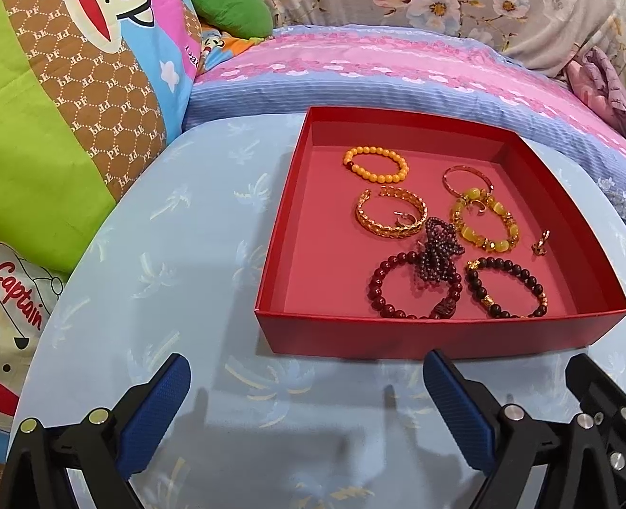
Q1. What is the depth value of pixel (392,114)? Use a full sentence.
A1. From the lens, pixel (392,114) is about 27.4 cm away.

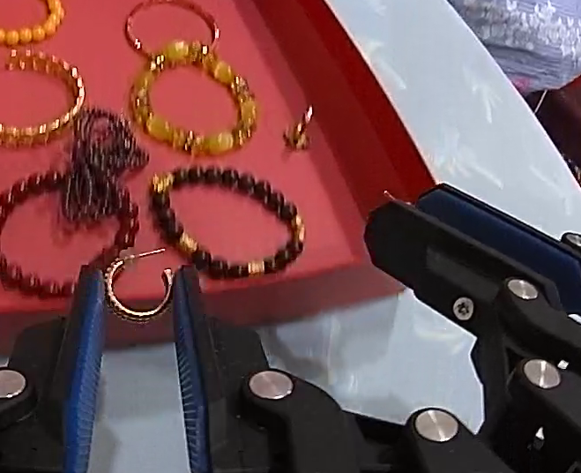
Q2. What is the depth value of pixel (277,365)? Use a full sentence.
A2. From the lens, pixel (277,365) is about 21.7 cm away.

